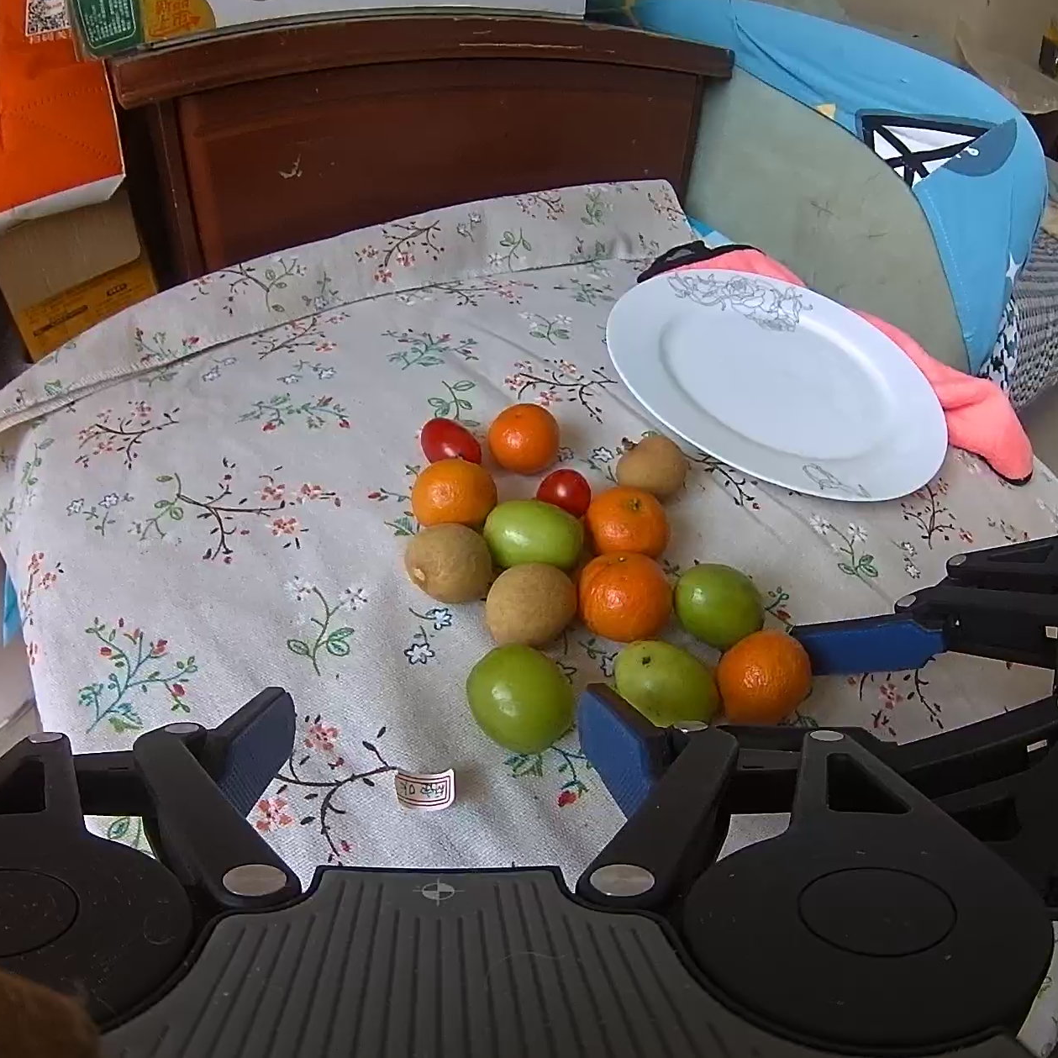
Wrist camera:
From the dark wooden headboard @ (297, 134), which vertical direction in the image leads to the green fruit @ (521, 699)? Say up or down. Down.
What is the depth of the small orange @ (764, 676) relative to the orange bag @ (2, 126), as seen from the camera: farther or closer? Closer.
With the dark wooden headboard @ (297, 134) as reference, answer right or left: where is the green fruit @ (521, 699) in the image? Right.
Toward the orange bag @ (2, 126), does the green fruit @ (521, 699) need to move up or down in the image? Up.
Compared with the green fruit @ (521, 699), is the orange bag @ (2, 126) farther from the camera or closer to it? Farther.
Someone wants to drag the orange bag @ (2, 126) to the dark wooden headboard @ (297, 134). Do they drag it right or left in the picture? Right.
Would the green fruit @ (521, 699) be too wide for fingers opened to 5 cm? Nope.
